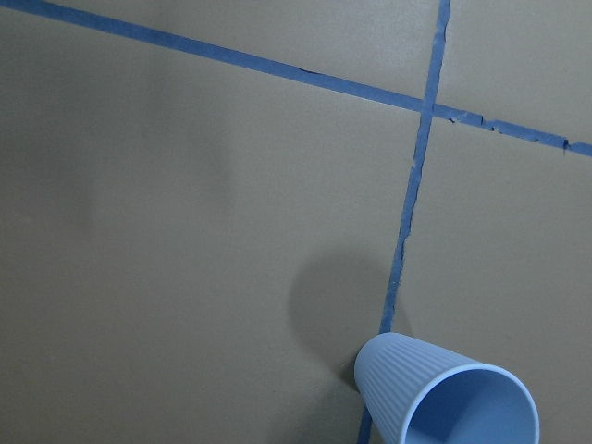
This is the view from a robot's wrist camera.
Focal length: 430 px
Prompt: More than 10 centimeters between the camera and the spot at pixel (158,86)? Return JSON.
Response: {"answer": true}

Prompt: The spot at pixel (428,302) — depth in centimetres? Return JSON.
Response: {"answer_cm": 34.0}

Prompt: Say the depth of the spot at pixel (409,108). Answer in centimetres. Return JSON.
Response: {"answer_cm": 33.1}

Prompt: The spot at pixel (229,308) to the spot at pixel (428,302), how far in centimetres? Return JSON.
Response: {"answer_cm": 15.5}

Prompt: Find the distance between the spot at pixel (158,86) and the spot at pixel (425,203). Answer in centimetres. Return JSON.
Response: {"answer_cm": 21.5}

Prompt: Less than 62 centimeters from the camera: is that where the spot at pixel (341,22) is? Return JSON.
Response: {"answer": true}

